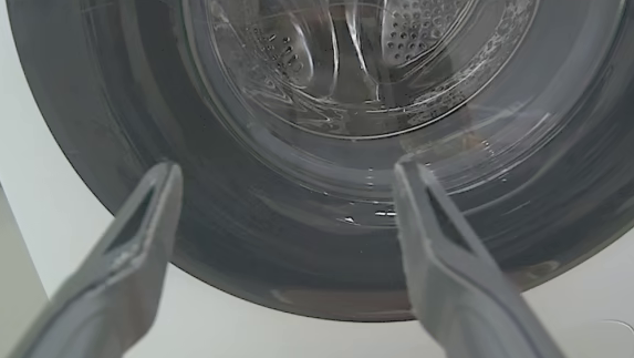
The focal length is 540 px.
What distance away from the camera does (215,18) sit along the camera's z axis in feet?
1.21

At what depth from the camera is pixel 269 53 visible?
400 mm

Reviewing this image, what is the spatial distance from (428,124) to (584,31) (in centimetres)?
12.7

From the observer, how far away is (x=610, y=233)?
0.44m

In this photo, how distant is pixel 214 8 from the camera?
1.201 feet

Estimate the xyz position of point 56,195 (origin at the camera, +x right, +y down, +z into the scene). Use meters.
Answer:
(-0.193, 0.012, 0.394)

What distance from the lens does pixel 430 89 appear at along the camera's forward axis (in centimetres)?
43.4

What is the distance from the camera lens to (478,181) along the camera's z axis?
0.43 m

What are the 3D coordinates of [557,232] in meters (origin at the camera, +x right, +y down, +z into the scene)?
(0.190, 0.041, 0.442)

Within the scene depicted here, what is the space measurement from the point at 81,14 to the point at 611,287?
52.9 centimetres

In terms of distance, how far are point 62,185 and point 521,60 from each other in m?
0.35

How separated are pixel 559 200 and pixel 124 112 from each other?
0.33 m

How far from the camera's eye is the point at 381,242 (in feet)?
1.41

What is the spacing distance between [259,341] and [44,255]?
0.21 m

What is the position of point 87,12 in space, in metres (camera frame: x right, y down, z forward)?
(-0.139, -0.101, 0.319)

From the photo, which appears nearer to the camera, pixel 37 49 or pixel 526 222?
pixel 37 49

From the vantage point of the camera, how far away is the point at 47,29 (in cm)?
31.4

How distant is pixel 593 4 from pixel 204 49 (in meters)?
0.27

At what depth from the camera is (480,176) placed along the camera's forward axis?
0.43 m
